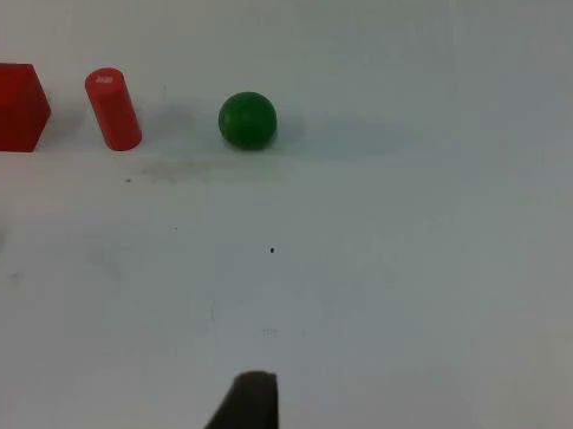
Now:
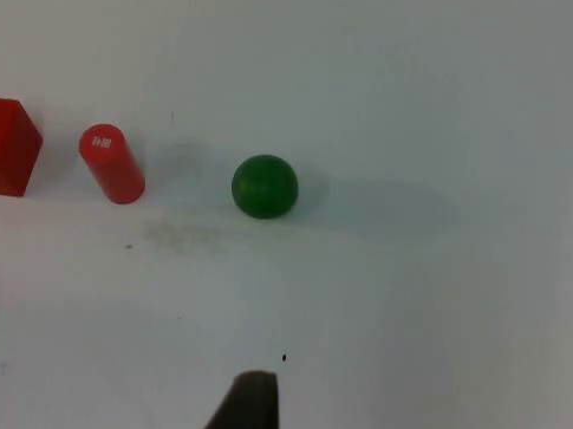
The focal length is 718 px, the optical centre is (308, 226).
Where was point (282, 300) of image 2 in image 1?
[269, 209]
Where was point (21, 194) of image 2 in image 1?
[31, 150]
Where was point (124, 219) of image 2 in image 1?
[124, 162]
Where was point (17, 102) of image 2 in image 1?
[30, 65]
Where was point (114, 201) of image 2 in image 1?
[114, 149]
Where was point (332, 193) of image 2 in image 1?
[308, 131]
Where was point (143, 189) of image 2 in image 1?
[140, 140]
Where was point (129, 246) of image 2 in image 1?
[128, 180]
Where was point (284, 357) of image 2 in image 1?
[271, 250]
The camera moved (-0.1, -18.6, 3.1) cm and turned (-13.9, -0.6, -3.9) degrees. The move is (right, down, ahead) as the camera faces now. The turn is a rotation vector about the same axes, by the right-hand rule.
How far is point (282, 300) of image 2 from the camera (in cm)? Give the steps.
Same point in image 1: (269, 209)
Lens distortion: small
With the camera's turn undone = (269, 209) rotated by (13.9, 0.6, 3.9) degrees = (283, 28)
Parallax in y = 28 − 300 = -272 px
Pixels from centre = 28 − 226 = -198 px
Depth = (focal length × move down − pixels from centre × move ahead) ÷ parallax = (718 × (-18.6) − (-198) × 3.1) ÷ (-272) = (-13354.8 − (-613.8)) ÷ (-272) = -12741 ÷ (-272) = 46.8 cm
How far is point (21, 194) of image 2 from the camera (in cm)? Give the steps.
Same point in image 1: (31, 150)
Lens distortion: small
With the camera's turn undone = (31, 150) rotated by (13.9, 0.6, 3.9) degrees = (35, -54)
Parallax in y = -54 − 194 = -248 px
Pixels from centre = -54 − 226 = -280 px
Depth = (focal length × move down − pixels from centre × move ahead) ÷ parallax = (718 × (-18.6) − (-280) × 3.1) ÷ (-248) = (-13354.8 − (-868)) ÷ (-248) = -12486.8 ÷ (-248) = 50.3 cm
